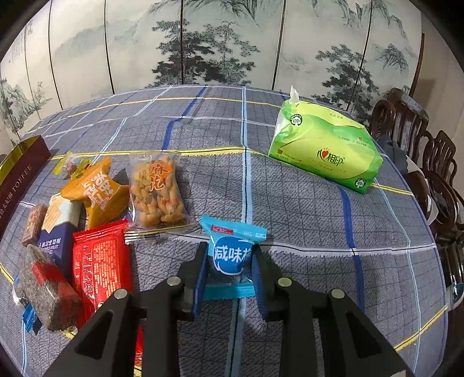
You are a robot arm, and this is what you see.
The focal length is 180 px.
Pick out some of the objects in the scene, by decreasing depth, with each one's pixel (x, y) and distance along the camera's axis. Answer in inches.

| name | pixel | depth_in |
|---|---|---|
| green tissue pack | [319, 140] | 6.4 |
| clear bag of snacks | [156, 203] | 5.1 |
| orange snack packet | [104, 199] | 4.9 |
| red snack packet | [101, 262] | 3.9 |

